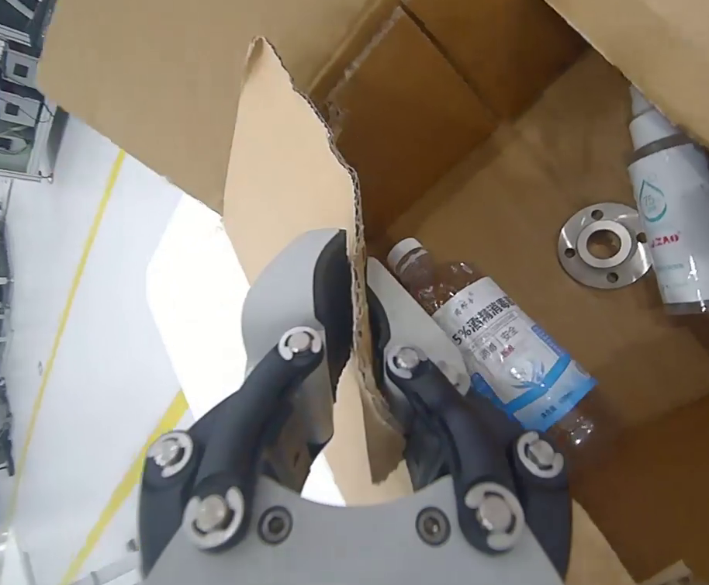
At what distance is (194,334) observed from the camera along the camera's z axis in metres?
0.550

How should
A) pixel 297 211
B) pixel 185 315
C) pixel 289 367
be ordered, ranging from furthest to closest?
pixel 185 315 > pixel 297 211 > pixel 289 367

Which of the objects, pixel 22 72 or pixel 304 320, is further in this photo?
pixel 22 72

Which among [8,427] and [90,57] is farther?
[8,427]

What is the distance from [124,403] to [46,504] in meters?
2.096

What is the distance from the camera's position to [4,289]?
3.807 meters

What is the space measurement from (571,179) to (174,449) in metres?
0.286

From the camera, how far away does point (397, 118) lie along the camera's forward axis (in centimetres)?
23.3

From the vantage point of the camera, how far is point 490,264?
0.290m

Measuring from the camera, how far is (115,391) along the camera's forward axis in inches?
86.26

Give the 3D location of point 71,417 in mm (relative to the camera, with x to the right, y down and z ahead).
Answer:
(-2035, 905, 2657)

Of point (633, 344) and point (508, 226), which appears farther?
point (508, 226)

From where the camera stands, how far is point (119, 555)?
88.22 inches

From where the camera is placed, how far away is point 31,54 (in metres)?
2.263

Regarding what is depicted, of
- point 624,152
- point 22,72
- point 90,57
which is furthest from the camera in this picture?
point 22,72

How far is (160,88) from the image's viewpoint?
19.1cm

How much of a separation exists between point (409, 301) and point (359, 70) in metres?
0.152

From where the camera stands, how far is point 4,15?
6.533 feet

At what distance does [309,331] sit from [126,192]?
2405 millimetres

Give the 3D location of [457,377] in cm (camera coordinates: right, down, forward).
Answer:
(2.5, 2.0, 9.1)

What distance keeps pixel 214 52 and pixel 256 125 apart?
0.224ft

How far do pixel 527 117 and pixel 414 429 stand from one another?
0.271m

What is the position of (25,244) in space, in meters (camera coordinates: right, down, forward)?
(-3.115, -0.440, 3.361)
